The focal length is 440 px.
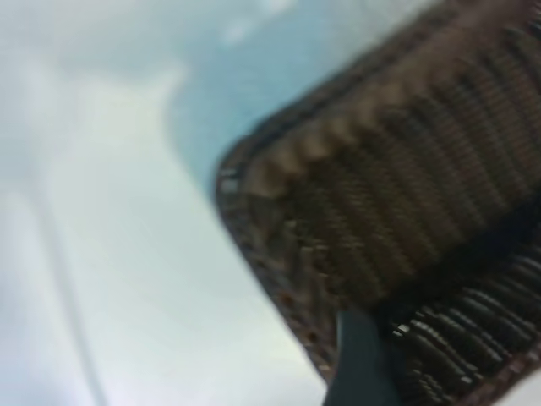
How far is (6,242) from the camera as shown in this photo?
25.4 cm

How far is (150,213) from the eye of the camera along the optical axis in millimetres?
261

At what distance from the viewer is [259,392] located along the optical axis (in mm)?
288

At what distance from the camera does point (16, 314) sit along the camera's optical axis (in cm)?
26.1

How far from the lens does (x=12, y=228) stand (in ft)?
0.829

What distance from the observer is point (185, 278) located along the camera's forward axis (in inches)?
10.65

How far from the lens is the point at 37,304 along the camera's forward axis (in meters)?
0.262

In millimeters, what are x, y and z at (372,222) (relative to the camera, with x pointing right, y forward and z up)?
(60, 274, -19)

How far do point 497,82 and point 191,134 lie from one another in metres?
0.188

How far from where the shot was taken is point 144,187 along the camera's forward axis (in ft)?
0.848

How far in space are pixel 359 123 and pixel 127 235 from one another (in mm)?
154

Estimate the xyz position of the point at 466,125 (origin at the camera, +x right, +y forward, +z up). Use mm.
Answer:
(117, 270, 41)

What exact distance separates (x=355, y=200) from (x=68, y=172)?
0.557 ft

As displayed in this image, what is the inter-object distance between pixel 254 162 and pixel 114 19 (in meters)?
0.110

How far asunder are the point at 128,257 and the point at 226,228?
6.1 cm

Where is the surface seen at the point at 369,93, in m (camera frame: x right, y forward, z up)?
(0.056, 0.261, 0.058)

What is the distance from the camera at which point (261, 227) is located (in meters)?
0.262

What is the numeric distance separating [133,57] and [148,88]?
1.8 cm
